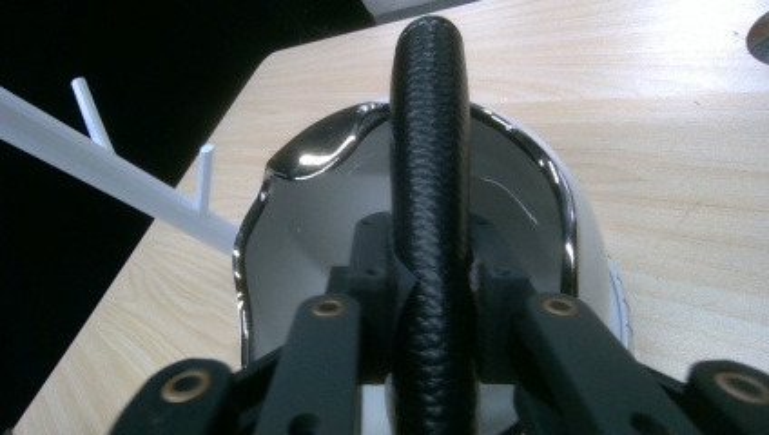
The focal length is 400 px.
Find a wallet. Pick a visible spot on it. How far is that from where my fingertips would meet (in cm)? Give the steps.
Where the fingertips would meet: pixel (415, 240), depth ≈ 11.2 cm
Wallet: pixel (430, 182), depth ≈ 8.8 cm
Forward = object depth − fingertip depth = 8.8 − 11.2 = -2.4 cm
Right of the fingertips ≈ 0.2 cm
Down from the fingertips ≈ -1.4 cm
Distance = √(forward² + right² + down²) = √((-2.4)² + 0.2² + (-1.4)²) = 2.8 cm
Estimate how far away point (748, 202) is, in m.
0.165
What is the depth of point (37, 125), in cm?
18.8
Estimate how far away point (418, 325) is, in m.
0.079
